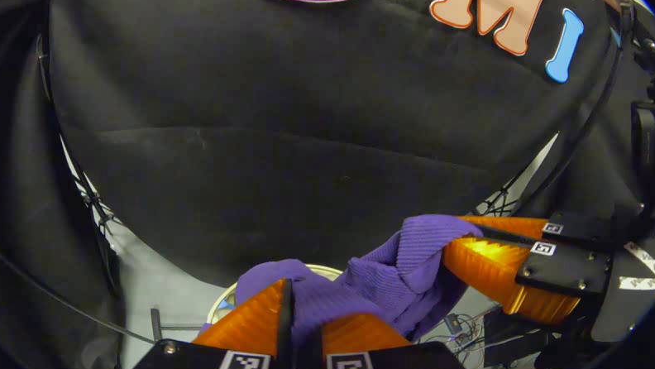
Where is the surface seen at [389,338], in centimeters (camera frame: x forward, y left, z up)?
(8.7, -2.6, -7.0)

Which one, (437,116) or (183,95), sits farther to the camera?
(437,116)

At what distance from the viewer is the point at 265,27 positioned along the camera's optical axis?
1.221 ft

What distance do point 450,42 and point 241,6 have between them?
409mm

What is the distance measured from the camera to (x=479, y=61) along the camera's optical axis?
1.498 feet

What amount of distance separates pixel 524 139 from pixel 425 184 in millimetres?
375

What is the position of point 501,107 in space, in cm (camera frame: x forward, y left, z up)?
(55.7, -46.3, 21.7)

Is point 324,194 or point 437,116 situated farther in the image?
point 324,194

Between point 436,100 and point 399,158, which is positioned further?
point 399,158

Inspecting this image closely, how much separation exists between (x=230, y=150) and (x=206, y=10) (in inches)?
13.20

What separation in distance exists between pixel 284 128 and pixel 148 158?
0.327 meters

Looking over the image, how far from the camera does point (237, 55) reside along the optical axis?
1.317ft

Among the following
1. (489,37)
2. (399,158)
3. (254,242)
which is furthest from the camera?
(254,242)

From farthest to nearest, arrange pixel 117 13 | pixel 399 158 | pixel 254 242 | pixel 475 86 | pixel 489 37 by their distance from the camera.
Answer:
pixel 254 242 > pixel 399 158 > pixel 475 86 > pixel 489 37 > pixel 117 13

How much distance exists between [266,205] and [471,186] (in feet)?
2.105

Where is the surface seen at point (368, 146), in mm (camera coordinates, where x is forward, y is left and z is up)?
(596, -95, 99)

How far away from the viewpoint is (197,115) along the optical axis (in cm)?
46.6

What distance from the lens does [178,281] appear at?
3.137ft

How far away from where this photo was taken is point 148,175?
0.531 metres

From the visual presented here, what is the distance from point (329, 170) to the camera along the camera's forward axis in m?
0.635

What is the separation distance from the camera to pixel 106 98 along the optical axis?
36.4cm

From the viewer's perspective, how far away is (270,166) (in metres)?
0.596

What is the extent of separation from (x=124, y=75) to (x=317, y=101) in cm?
39.7
